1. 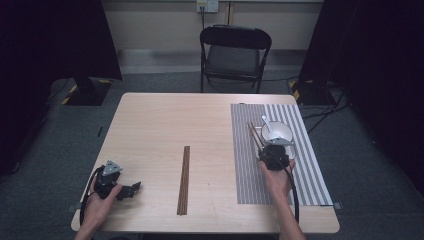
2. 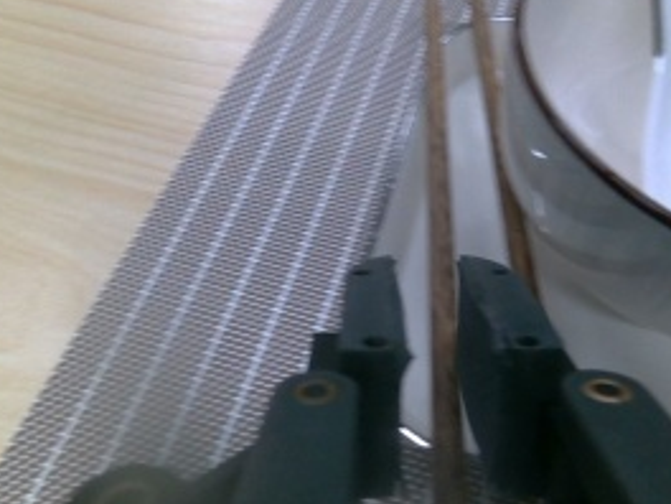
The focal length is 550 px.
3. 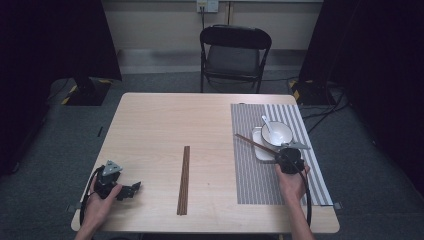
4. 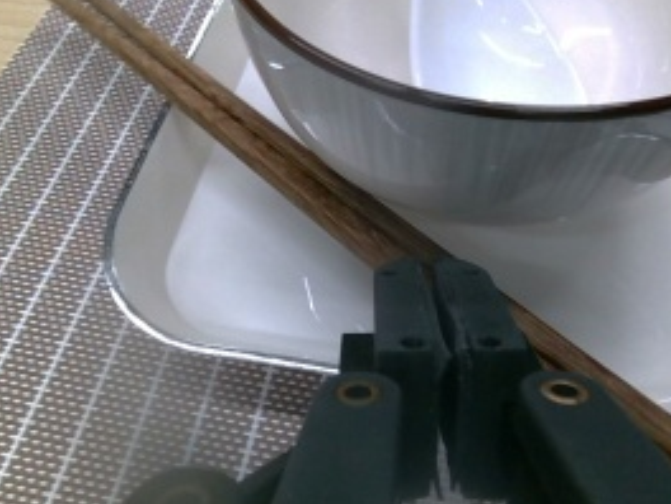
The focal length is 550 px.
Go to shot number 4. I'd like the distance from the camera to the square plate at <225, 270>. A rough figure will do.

approx. 142 mm

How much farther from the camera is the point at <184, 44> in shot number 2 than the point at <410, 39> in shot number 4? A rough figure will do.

84 mm

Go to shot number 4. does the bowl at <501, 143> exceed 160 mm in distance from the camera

no

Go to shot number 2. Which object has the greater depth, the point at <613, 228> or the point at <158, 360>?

the point at <158, 360>

